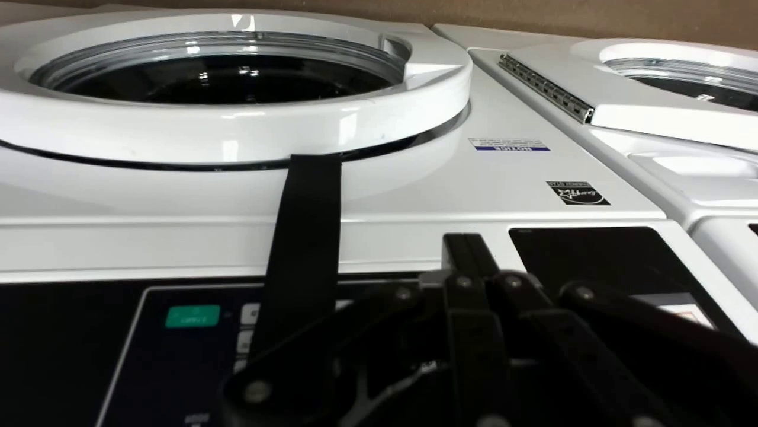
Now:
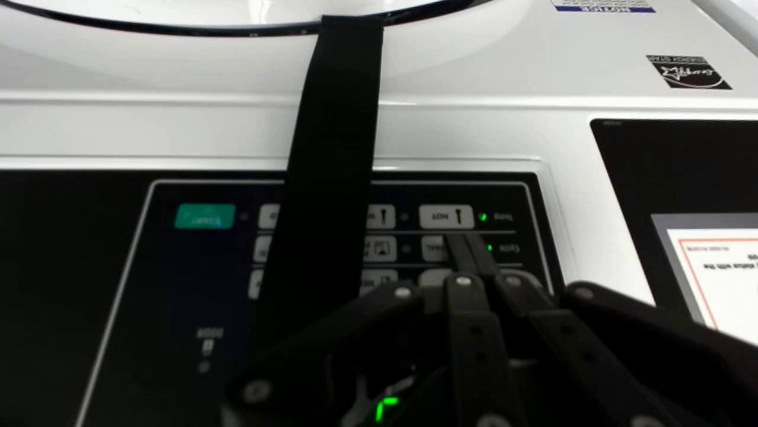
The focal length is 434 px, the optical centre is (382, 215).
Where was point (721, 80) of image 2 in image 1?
[602, 199]
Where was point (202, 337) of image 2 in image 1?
[189, 422]
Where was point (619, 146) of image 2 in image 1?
[532, 248]
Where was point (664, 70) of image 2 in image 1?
[560, 192]
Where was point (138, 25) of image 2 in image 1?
[132, 163]
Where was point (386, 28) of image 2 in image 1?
[343, 163]
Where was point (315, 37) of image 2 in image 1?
[285, 170]
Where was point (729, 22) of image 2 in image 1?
[605, 158]
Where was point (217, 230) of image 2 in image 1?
[204, 327]
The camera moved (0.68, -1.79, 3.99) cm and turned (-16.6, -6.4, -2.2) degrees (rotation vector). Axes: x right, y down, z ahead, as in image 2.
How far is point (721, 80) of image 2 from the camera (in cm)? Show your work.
Match in image 1: (602, 199)
Lens distortion: small
Corrected for the turn = (602, 199) rotated by (16.6, 6.4, 2.2) degrees = (685, 73)
Shift in x = 685 - 721 = -36 px
Pixels from centre = 685 - 382 = 303 px
Depth = (focal length * move right - pixels from centre * move ahead) / shift = (434 * 0.68 - 303 * 3.99) / (-36) = (295.12 - 1208.97) / (-36) = -913.85 / (-36) = 25.4 cm
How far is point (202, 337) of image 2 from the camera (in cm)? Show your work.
Match in image 1: (189, 422)
Lens distortion: small
Corrected for the turn = (189, 422) rotated by (16.6, 6.4, 2.2) degrees = (253, 272)
Shift in y = 272 - 337 = -65 px
Pixels from centre = 272 - 215 = 57 px
Depth = (focal length * move down - pixels from centre * move ahead) / shift = (434 * (-1.79) - 57 * 3.99) / (-65) = (-776.86 - 227.43) / (-65) = -1004.29 / (-65) = 15.5 cm
